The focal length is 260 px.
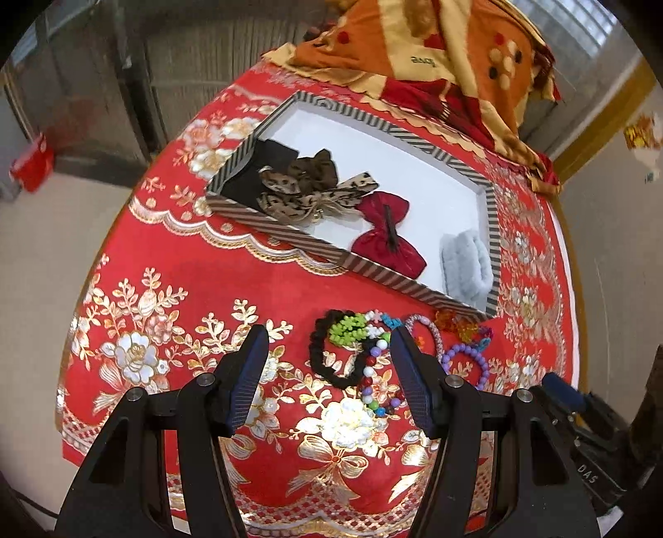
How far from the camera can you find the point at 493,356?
0.256 metres

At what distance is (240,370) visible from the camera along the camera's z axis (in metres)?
0.084

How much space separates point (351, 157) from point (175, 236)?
0.780 ft

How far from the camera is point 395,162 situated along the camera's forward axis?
0.331 m

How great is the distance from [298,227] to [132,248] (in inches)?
7.14

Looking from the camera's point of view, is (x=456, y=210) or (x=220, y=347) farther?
(x=456, y=210)

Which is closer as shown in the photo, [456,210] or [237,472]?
[237,472]

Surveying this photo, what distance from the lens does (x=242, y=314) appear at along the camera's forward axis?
21.8 centimetres

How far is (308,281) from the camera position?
24.3 cm

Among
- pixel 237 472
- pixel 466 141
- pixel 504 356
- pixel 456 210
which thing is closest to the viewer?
pixel 237 472

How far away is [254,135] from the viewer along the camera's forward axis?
0.855ft

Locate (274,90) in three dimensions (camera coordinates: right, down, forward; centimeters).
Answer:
(-9.4, -31.5, 35.8)

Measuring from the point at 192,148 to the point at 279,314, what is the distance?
238 mm

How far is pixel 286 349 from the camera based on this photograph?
215mm

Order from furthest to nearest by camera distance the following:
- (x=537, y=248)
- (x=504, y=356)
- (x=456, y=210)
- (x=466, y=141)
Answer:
1. (x=466, y=141)
2. (x=537, y=248)
3. (x=456, y=210)
4. (x=504, y=356)

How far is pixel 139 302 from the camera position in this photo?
7.75 inches

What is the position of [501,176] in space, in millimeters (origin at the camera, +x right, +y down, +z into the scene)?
(357, -194, 412)

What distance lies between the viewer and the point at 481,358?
0.793ft

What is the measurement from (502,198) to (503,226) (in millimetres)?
73

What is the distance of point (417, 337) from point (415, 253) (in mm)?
89

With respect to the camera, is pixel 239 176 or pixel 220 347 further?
pixel 239 176

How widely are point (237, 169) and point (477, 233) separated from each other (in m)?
0.285

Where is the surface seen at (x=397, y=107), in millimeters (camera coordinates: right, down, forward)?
(132, -310, 402)
